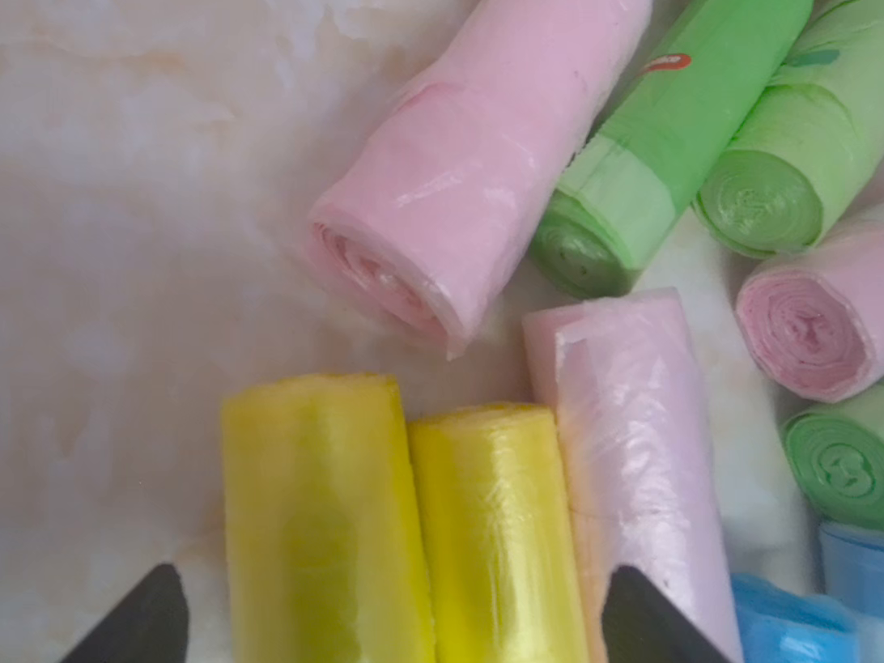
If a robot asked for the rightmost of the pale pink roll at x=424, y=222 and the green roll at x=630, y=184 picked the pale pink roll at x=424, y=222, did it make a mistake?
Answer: yes
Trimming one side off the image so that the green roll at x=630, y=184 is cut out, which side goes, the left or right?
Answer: right
